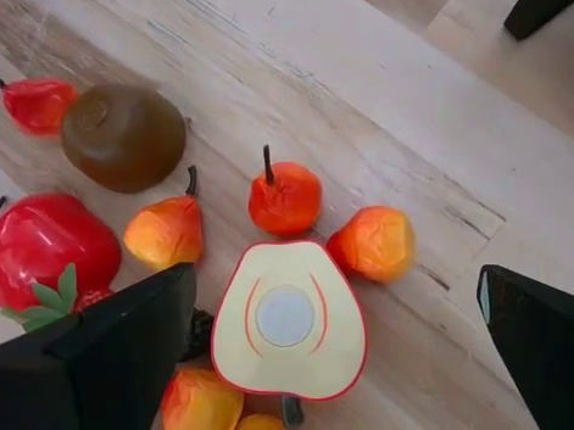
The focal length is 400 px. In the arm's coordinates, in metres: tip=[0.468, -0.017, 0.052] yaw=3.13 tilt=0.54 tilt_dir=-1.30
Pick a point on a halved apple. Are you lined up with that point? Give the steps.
Halved apple: pixel (289, 336)
Going straight down, the gripper lands at: (347, 279)
Error right in the picture ≈ -0.020 m
Error up in the picture ≈ -0.020 m
Picture right, in the arm's axes = (cos(yaw), sin(yaw)) = (cos(3.13), sin(3.13)) = (-1.000, 0.012)
Picture up, in the arm's axes = (-sin(yaw), cos(yaw)) = (-0.012, -1.000)
Move = error right × picture right + error up × picture up = -0.020 × (-1.000, 0.012) + (-0.020) × (-0.012, -1.000) = (0.020, 0.020) m
Goal = tip + move = (0.468, -0.017) + (0.020, 0.020) = (0.488, 0.003) m
Distance to move = √(0.020² + 0.020²) = 0.028 m
Lined up (within 0.02 m)? 0.028 ≥ 0.02, so no
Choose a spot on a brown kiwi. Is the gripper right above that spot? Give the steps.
Brown kiwi: pixel (123, 138)
Going straight down, the gripper lands at: (347, 279)
Error right in the picture ≈ -0.091 m
Error up in the picture ≈ 0.057 m
Picture right, in the arm's axes = (cos(yaw), sin(yaw)) = (cos(3.13), sin(3.13)) = (-1.000, 0.012)
Picture up, in the arm's axes = (-sin(yaw), cos(yaw)) = (-0.012, -1.000)
Move = error right × picture right + error up × picture up = -0.091 × (-1.000, 0.012) + 0.057 × (-0.012, -1.000) = (0.090, -0.058) m
Goal = tip + move = (0.468, -0.017) + (0.090, -0.058) = (0.558, -0.075) m
Distance to move = √(0.090² + (-0.058)²) = 0.107 m
Lined up (within 0.02 m)? 0.107 ≥ 0.02, so no
